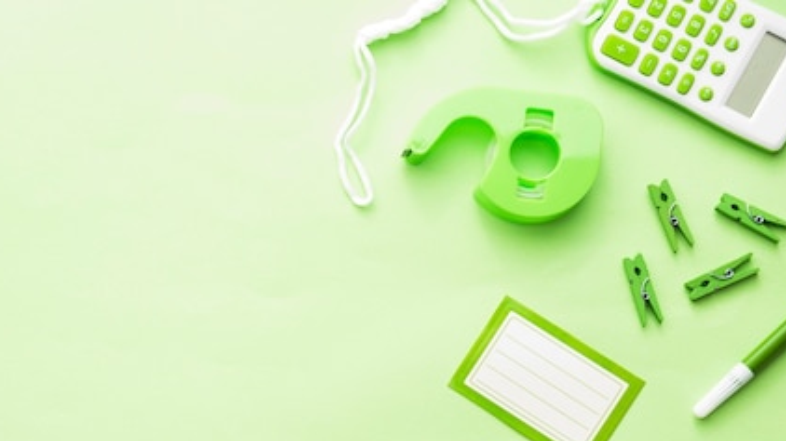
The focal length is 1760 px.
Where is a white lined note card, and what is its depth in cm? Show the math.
Position in the image: (546, 384)
Opposite edges: (477, 341), (615, 427)
Size in the image = √((615 - 477)² + (427 - 341)²) = 163 px
True size ≈ 6.8 cm
Distance from the camera = focal length · true size / size in the image = 1760 · 6.8 / 163 = 73.4 cm
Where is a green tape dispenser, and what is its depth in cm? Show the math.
Position in the image: (524, 149)
Opposite edges: (423, 118), (596, 172)
Size in the image = √((596 - 423)² + (172 - 118)²) = 181 px
True size ≈ 7.6 cm
Distance from the camera = focal length · true size / size in the image = 1760 · 7.6 / 181 = 73.9 cm
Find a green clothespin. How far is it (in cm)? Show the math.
Position in the image: (721, 278)
Opposite edges: (688, 293), (757, 267)
Size in the image = √((757 - 688)² + (293 - 267)²) = 74 px
True size ≈ 3.1 cm
Distance from the camera = focal length · true size / size in the image = 1760 · 3.1 / 74 = 73.7 cm
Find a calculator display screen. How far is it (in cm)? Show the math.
Position in the image: (758, 75)
Opposite edges: (736, 110), (781, 38)
Size in the image = √((781 - 736)² + (110 - 38)²) = 85 px
True size ≈ 3.6 cm
Distance from the camera = focal length · true size / size in the image = 1760 · 3.6 / 85 = 74.5 cm
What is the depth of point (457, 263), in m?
0.75
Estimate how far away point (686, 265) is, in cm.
74.4
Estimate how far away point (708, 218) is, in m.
0.75
